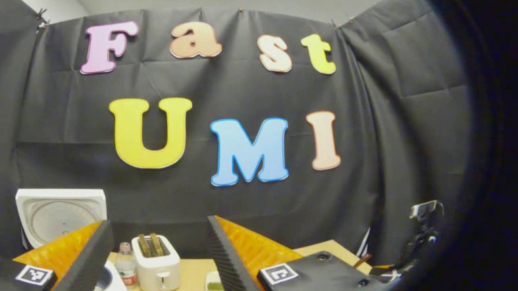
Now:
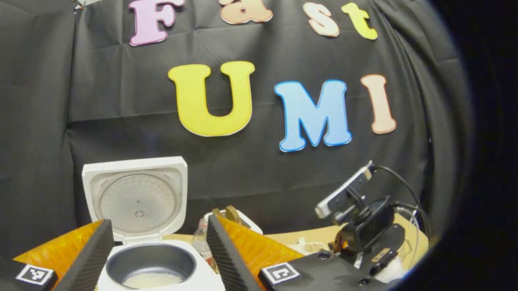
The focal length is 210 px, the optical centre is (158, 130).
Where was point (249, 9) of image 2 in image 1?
[199, 42]
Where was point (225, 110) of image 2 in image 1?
[159, 145]
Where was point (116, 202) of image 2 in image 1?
[46, 223]
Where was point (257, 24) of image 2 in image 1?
[204, 59]
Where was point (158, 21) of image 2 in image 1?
[109, 50]
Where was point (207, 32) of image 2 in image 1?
[153, 65]
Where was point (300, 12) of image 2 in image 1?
[253, 45]
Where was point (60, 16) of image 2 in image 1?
[22, 35]
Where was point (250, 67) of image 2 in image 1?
[188, 104]
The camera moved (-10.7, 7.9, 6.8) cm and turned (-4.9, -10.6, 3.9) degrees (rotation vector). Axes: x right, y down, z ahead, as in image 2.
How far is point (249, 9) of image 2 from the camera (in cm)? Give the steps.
Match in image 1: (199, 42)
Lens distortion: too large to triangulate
Depth ≈ 82.9 cm
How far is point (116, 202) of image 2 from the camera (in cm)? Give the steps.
Match in image 1: (46, 223)
Lens distortion: too large to triangulate
Depth ≈ 53.4 cm
